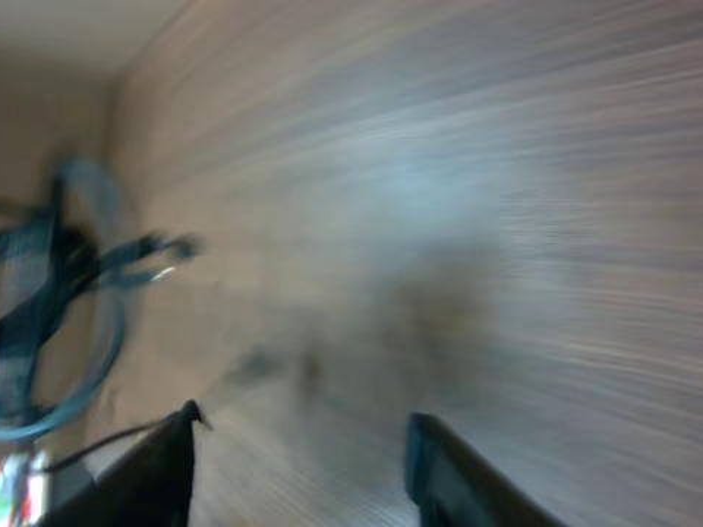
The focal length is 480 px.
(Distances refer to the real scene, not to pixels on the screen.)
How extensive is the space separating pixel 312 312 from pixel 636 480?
250mm

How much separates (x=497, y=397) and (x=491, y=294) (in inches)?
2.31

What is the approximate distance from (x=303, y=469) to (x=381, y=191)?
0.244m

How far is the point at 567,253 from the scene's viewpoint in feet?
0.838

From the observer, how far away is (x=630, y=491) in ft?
0.752

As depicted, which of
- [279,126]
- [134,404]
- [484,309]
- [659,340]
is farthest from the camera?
[134,404]

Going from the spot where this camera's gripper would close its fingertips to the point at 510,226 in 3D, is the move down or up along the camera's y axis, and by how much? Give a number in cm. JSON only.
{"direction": "up", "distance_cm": 5.6}

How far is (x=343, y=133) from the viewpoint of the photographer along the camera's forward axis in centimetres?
39.1

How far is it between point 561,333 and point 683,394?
0.182 feet

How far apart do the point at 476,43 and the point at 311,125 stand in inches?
6.60

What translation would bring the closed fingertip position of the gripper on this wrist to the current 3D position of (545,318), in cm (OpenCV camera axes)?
(11.2, -0.5, 16.8)

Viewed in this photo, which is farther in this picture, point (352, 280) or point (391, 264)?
point (352, 280)

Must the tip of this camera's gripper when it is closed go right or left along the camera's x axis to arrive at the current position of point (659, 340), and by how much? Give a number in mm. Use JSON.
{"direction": "right", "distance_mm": 146}

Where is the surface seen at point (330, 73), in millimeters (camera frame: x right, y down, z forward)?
(-19, -164, 409)

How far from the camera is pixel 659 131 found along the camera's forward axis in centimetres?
22.9

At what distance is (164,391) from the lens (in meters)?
0.643

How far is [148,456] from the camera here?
0.227 ft

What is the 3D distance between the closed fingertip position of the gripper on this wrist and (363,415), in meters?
0.274

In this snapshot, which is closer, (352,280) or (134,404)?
(352,280)

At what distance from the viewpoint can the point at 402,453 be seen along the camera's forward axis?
32.8 centimetres

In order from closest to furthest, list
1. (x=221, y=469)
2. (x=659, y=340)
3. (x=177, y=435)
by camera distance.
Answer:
(x=177, y=435)
(x=659, y=340)
(x=221, y=469)

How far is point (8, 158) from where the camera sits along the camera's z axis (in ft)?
2.693

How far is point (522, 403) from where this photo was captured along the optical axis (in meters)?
0.269

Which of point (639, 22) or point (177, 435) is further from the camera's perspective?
point (639, 22)

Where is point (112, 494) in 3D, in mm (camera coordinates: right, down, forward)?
(-31, 30, 58)

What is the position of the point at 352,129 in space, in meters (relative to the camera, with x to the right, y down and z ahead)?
(0.000, -0.108, 0.384)

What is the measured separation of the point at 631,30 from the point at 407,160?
0.470 feet
